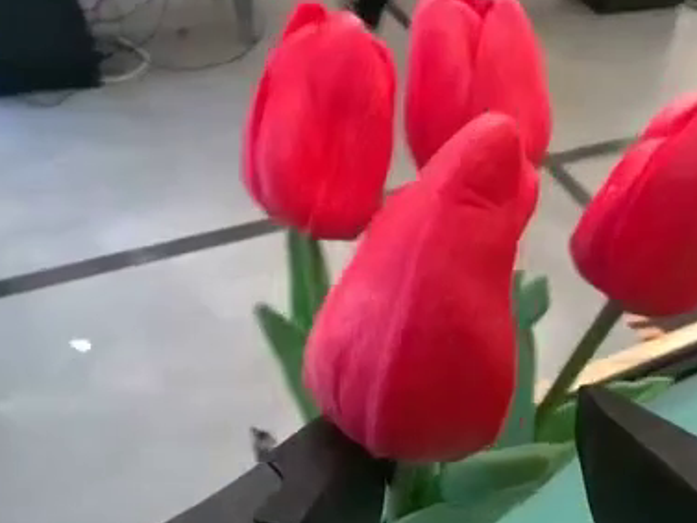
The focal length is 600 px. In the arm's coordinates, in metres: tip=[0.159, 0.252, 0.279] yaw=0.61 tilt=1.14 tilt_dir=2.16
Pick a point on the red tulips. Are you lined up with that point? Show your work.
Red tulips: at (422, 307)
Where the gripper would land if it went straight down: (489, 416)
Offset right in the image ≈ -0.013 m
Offset up in the image ≈ -0.009 m (measured in the arm's xy plane; from this camera angle, the point appears above the landing spot)
Image right, in the arm's axes = (cos(yaw), sin(yaw)) = (cos(0.61), sin(0.61)) = (0.820, 0.573)
Image up, in the arm's axes = (-sin(yaw), cos(yaw)) = (-0.573, 0.820)
Move = offset right × image right + offset up × image up = -0.013 × (0.820, 0.573) + (-0.009) × (-0.573, 0.820) = (-0.006, -0.015) m
Target = tip + move = (0.159, 0.252) + (-0.006, -0.015) = (0.153, 0.237) m
Length of the move = √((-0.006)² + (-0.015)²) = 0.016 m
Lined up (within 0.02 m)? 0.016 < 0.02, so yes
